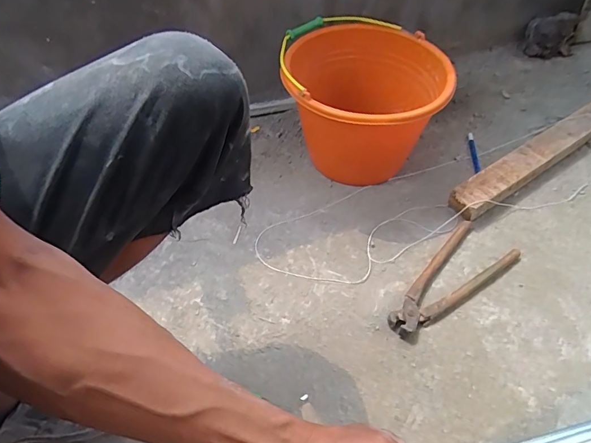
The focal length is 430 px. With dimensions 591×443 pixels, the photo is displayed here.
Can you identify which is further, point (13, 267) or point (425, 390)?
point (425, 390)

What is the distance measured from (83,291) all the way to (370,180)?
577 millimetres

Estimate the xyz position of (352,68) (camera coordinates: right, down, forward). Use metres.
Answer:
(0.109, -0.292, 0.805)

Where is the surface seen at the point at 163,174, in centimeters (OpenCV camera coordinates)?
(-10.0, -3.6, 32.5)

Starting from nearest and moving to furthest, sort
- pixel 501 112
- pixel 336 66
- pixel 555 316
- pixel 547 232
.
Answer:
pixel 555 316
pixel 547 232
pixel 336 66
pixel 501 112

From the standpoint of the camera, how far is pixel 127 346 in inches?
11.59

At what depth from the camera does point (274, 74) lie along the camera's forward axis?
88.0 centimetres

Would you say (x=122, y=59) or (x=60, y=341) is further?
(x=122, y=59)

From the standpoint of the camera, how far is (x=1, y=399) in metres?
0.44

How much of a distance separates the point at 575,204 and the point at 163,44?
0.72 meters

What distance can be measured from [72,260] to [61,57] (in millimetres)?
603

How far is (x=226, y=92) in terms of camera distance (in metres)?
0.34

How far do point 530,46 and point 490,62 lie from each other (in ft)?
0.33

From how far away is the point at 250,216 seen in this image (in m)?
0.76

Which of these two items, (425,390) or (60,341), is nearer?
(60,341)

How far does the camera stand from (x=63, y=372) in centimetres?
27.4

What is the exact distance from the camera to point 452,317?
611 mm

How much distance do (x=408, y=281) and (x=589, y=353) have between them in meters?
0.25

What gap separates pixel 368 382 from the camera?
56.8 cm

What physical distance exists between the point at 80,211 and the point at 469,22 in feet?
3.16

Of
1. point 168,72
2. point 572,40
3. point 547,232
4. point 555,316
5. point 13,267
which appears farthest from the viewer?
point 572,40

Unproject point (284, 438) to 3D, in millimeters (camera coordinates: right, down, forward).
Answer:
(-8, 156, 315)

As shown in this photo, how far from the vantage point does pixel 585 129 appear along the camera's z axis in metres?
0.78
